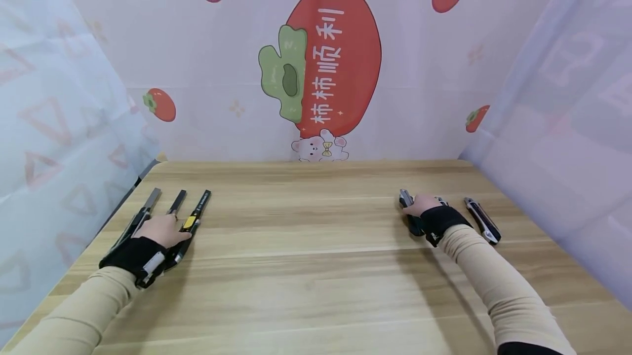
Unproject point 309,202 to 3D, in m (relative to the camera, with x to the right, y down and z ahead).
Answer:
(-0.031, 0.072, 0.600)

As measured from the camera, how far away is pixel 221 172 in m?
0.671

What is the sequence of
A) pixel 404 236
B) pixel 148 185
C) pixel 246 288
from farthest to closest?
1. pixel 148 185
2. pixel 404 236
3. pixel 246 288

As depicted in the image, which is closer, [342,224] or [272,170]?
[342,224]

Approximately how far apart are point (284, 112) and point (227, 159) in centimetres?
24.1

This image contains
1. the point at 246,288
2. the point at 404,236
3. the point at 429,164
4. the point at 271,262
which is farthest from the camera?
the point at 429,164

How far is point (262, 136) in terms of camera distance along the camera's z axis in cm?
65.5

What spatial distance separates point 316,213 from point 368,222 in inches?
4.95

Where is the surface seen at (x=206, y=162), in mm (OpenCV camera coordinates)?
(-346, -49, 698)

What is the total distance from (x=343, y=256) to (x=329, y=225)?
0.094 metres

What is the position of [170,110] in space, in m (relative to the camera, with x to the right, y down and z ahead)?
(-0.378, -0.187, 0.581)

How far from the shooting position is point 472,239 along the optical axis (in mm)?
364

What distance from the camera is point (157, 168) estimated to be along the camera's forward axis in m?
0.660

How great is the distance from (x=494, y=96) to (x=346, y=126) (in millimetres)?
410

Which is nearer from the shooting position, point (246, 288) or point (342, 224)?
point (246, 288)

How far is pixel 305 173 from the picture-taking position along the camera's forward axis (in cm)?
69.2

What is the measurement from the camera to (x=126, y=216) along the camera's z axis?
0.513m

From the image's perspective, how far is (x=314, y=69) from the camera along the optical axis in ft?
1.852

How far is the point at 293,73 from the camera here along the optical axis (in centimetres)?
54.0

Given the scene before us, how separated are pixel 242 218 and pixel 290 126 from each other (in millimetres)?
298

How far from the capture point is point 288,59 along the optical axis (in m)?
0.523

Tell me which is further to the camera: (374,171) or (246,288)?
(374,171)

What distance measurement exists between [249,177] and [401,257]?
0.454 m
